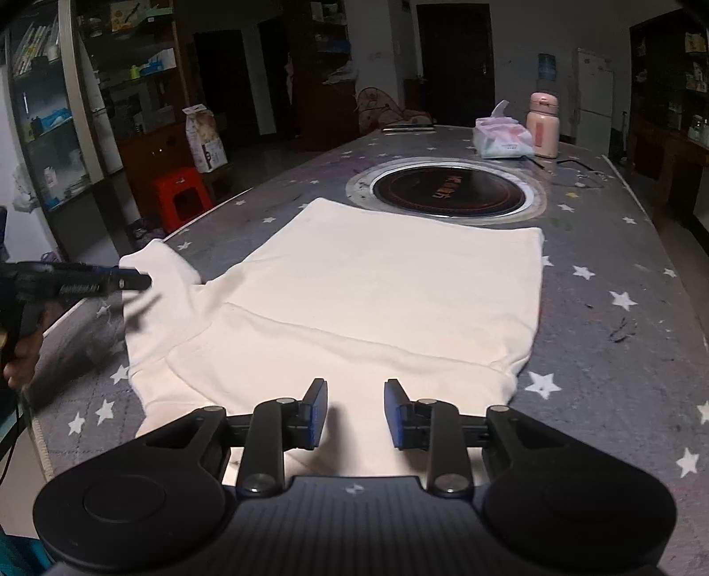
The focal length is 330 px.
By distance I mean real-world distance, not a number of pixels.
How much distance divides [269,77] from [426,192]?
481.5 cm

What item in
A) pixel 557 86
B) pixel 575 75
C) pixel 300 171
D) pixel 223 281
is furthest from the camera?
pixel 557 86

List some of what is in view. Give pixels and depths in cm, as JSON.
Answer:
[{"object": "cream long-sleeved garment", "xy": [375, 283], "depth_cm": 27.6}, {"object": "grey star-patterned table", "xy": [620, 265], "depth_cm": 27.1}, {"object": "round built-in cooktop", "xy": [449, 188], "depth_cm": 46.7}, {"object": "pink bottle", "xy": [543, 126], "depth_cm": 54.8}, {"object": "tissue pack", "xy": [503, 139], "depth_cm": 54.9}, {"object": "red stool", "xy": [182, 193], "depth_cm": 175.0}]

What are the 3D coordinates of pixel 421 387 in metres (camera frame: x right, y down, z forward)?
(0.039, 0.047, 0.185)

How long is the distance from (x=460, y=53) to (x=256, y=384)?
504.6cm

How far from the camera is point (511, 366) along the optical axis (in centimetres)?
18.5

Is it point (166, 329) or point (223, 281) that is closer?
point (166, 329)

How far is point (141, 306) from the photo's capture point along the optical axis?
29.1 cm

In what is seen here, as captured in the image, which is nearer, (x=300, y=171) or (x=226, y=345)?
(x=226, y=345)

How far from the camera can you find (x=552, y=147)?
0.573 metres

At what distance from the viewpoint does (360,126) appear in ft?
12.162

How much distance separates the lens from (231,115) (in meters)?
3.905

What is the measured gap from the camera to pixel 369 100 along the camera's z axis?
3.562 m

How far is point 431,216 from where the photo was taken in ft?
1.283

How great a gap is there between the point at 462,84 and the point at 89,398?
5.044 metres

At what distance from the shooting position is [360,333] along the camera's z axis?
0.761ft

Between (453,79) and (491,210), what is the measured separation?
15.308ft

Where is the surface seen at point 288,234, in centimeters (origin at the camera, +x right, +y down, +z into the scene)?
(-7.4, -8.1, 36.0)
